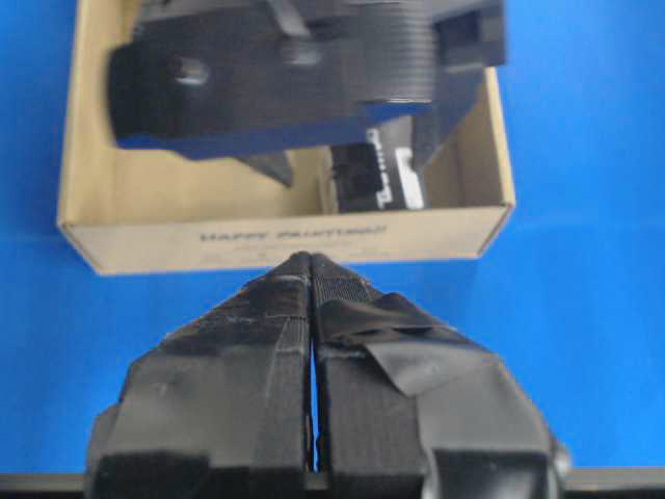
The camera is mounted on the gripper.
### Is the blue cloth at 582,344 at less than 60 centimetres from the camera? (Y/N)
Y

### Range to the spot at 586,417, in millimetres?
314 millimetres

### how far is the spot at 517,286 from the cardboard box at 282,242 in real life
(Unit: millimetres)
124 millimetres

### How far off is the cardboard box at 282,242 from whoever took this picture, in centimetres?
31.2 centimetres

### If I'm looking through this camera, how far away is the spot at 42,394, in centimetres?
31.3 centimetres

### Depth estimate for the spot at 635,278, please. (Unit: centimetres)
34.1 centimetres

